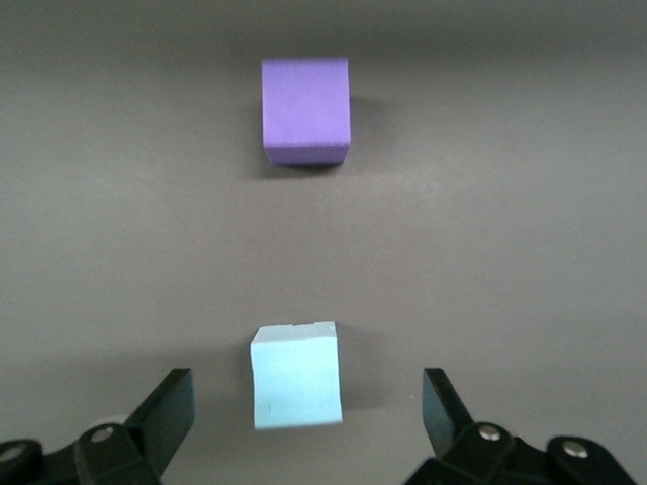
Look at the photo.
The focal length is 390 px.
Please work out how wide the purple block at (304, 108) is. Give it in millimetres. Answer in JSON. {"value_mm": 64}
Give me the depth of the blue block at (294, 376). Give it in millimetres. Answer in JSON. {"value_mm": 274}
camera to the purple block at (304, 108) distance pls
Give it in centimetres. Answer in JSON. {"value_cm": 28.5}
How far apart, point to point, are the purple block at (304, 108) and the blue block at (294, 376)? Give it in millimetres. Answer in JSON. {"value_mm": 192}
